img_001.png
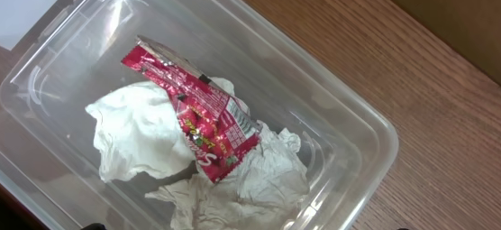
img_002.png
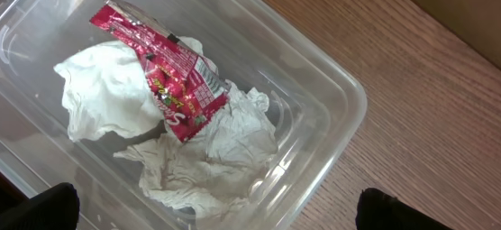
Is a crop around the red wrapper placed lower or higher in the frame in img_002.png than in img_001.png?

higher

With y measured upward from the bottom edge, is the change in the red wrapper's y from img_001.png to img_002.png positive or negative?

positive

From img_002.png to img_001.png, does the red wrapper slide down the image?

yes

